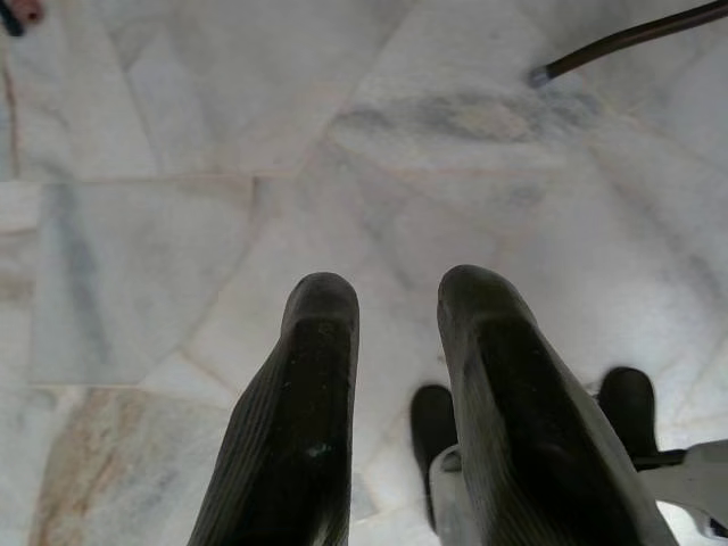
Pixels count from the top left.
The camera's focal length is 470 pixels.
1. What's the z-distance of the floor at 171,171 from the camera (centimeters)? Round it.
I'd estimate 71 centimeters.
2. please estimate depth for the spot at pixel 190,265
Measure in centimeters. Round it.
The camera is 69 centimeters from the spot at pixel 190,265.
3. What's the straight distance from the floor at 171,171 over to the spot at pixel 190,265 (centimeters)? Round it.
Estimated: 15 centimeters.
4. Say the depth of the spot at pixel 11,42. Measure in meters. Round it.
Maybe 0.79 meters.
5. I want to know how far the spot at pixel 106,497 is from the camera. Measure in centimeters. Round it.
About 66 centimeters.
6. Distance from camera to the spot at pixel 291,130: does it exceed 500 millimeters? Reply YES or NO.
YES
